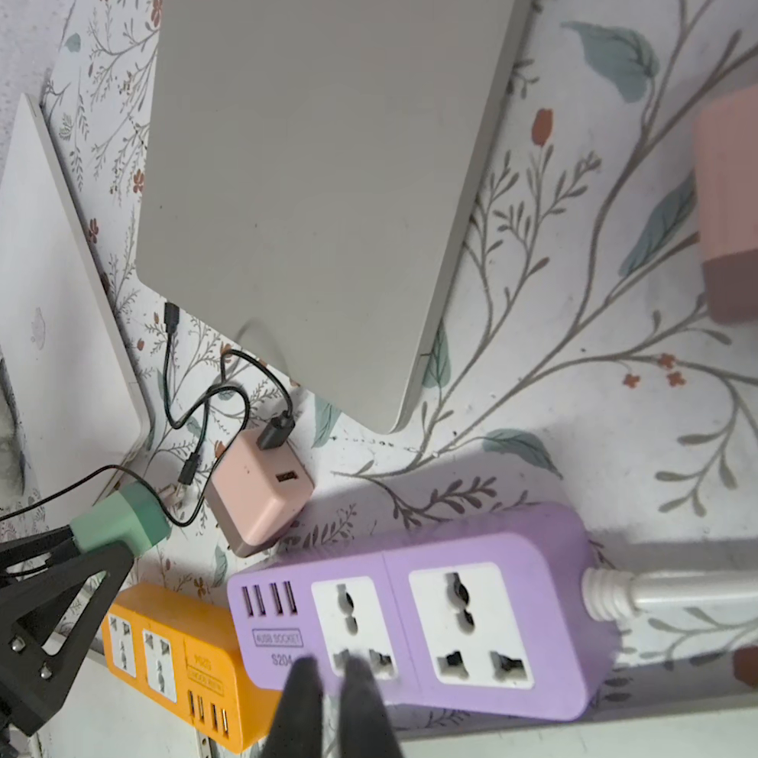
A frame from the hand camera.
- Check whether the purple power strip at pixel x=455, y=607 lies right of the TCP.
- Yes.
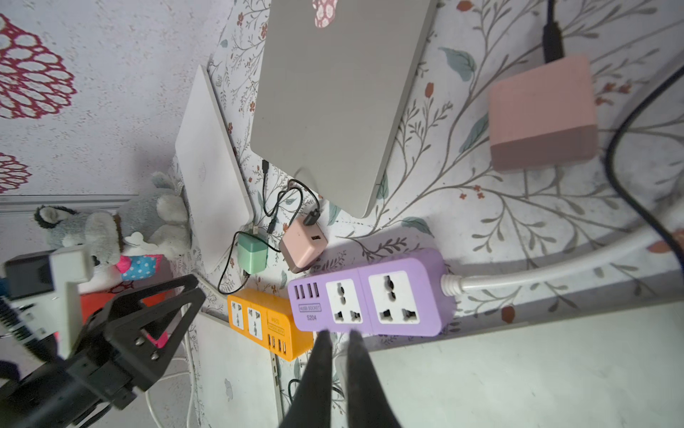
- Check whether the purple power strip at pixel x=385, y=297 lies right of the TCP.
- Yes.
